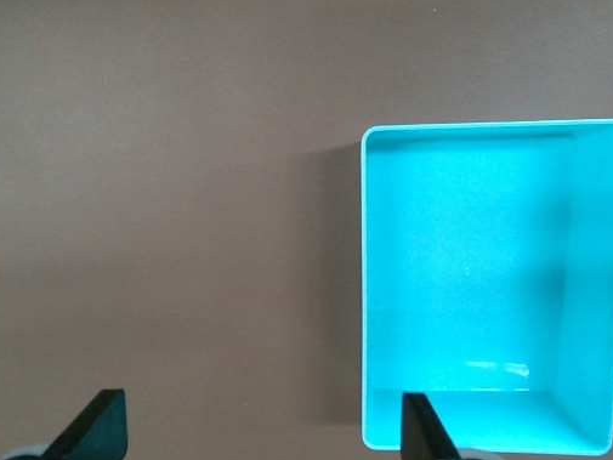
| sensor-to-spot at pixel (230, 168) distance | 53.2 centimetres |
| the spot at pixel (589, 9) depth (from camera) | 47.7 centimetres |
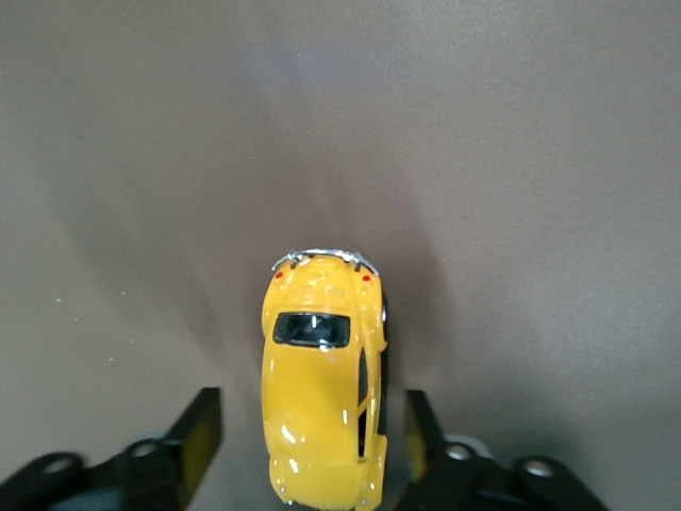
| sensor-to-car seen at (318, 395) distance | 13.3 centimetres |
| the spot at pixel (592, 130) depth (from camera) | 13.3 centimetres |
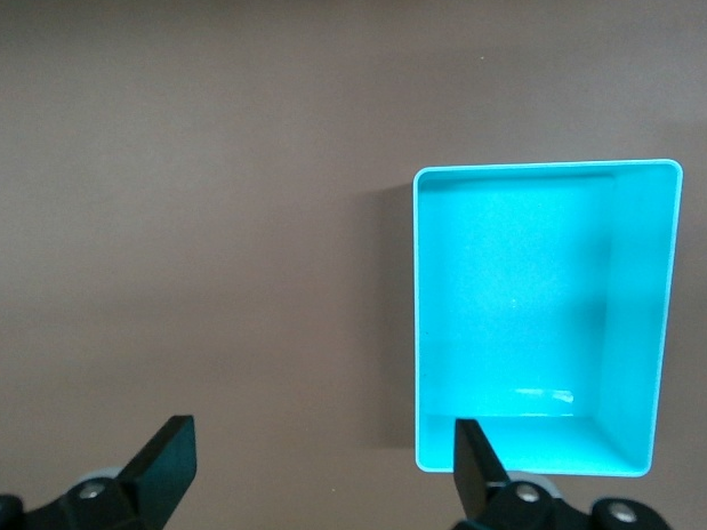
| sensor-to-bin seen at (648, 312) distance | 43.4 centimetres |
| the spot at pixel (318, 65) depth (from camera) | 50.3 centimetres |
